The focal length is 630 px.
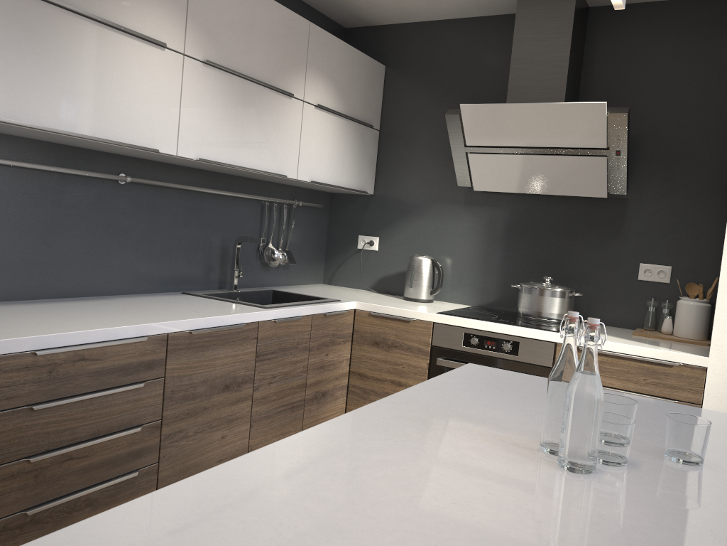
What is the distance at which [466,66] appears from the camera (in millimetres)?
3638

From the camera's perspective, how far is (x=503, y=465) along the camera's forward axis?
3.58 ft

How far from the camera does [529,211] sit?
3472 millimetres

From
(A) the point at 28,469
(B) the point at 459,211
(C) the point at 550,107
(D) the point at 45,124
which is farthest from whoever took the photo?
(B) the point at 459,211

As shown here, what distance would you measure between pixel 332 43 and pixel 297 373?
1751 millimetres

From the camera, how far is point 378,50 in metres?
3.92

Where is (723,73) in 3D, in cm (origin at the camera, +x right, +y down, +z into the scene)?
(172, -95, 301)

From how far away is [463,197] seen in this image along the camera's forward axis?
3.66 meters

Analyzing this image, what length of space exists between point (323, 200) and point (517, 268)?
4.30 ft

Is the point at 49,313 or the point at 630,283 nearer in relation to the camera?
the point at 49,313

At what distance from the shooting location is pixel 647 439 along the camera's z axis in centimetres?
133

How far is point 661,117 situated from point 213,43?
85.9 inches

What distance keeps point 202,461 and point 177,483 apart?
5.36 feet

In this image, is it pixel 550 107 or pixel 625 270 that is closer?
pixel 550 107

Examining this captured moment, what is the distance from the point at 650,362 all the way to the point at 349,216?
204 centimetres

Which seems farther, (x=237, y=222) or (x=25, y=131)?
(x=237, y=222)

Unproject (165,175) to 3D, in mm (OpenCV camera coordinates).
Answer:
(-908, -443, 2881)

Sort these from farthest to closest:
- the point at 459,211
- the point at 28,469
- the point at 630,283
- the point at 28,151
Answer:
1. the point at 459,211
2. the point at 630,283
3. the point at 28,151
4. the point at 28,469

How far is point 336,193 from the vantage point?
408cm

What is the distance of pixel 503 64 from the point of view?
353cm

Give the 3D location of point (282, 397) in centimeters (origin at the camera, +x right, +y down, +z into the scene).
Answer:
(-37, 56, 285)

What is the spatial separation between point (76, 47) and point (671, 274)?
2796 millimetres

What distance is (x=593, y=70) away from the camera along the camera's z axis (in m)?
3.30
